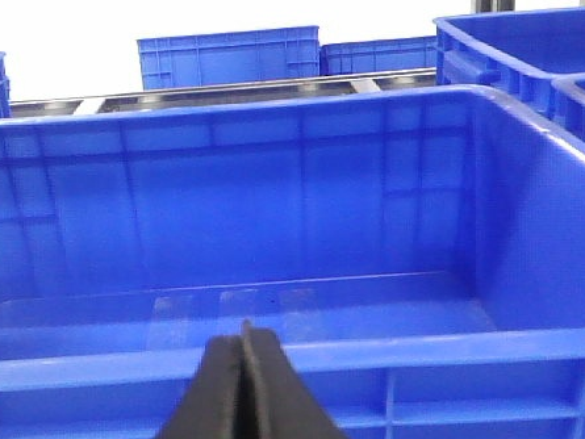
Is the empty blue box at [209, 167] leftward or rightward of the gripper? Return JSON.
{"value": "left"}
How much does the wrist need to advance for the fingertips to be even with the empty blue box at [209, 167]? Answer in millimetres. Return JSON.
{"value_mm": 395}
